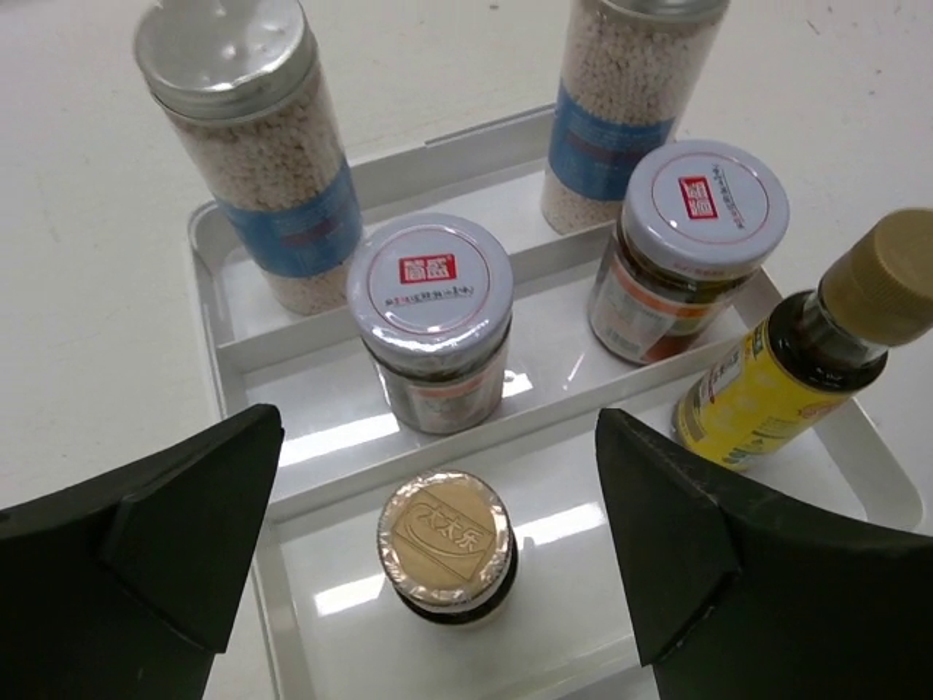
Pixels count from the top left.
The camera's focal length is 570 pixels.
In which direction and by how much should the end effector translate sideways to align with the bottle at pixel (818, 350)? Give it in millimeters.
116 mm to the right

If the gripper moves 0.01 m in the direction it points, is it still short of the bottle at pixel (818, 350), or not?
yes

